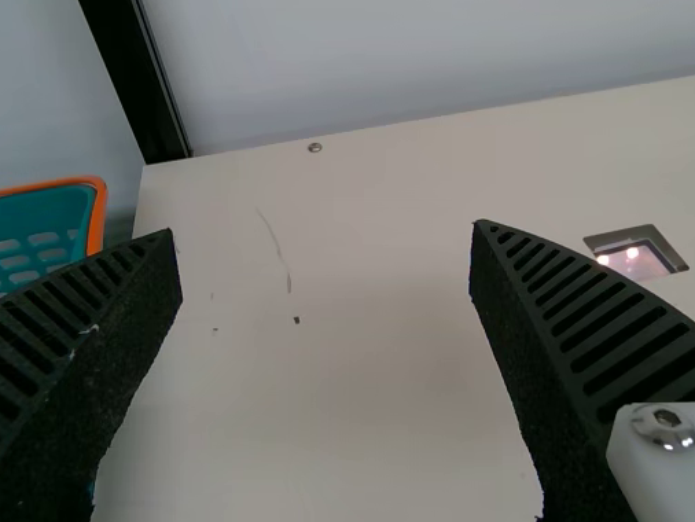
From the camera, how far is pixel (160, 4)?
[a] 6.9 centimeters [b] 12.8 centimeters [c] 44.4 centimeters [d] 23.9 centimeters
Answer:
[c]
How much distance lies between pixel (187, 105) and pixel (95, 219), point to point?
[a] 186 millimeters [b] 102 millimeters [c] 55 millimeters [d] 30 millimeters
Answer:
[a]
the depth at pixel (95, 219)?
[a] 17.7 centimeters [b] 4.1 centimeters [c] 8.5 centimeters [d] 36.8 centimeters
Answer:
[d]
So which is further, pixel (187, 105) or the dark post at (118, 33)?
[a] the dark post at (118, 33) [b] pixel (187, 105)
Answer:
[b]
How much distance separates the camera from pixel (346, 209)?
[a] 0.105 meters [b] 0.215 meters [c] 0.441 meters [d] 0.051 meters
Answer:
[c]
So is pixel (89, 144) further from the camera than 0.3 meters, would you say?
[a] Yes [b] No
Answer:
[a]
